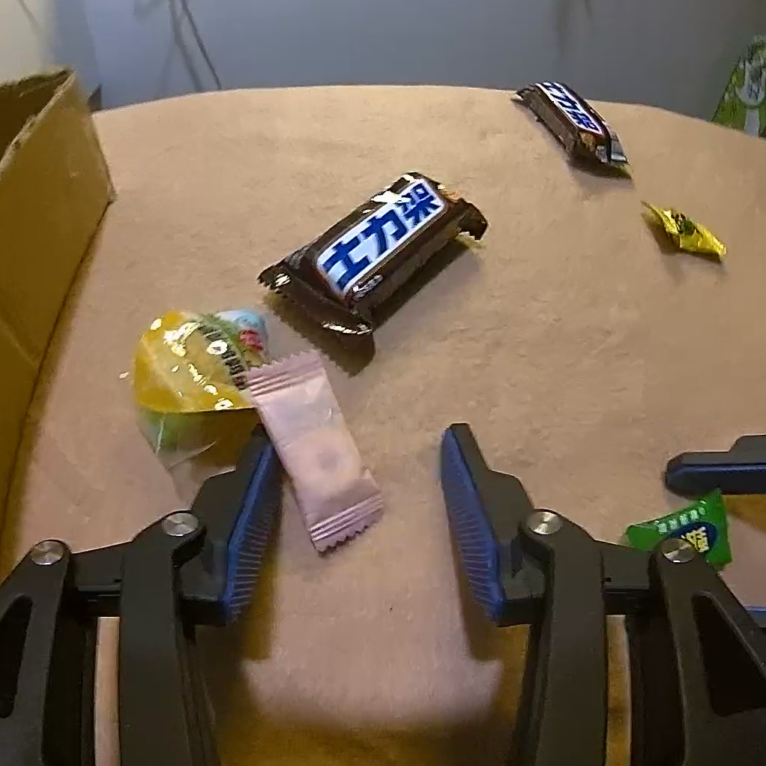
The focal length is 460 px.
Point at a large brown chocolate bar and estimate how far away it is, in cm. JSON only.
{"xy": [375, 255], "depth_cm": 14.2}
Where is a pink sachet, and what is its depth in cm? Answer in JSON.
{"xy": [315, 450], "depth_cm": 11.0}
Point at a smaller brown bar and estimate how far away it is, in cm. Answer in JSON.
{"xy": [574, 120], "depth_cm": 20.8}
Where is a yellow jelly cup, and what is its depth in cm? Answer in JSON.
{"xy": [192, 375], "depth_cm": 11.1}
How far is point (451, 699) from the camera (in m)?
0.081
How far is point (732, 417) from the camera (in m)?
0.128
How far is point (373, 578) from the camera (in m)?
0.101
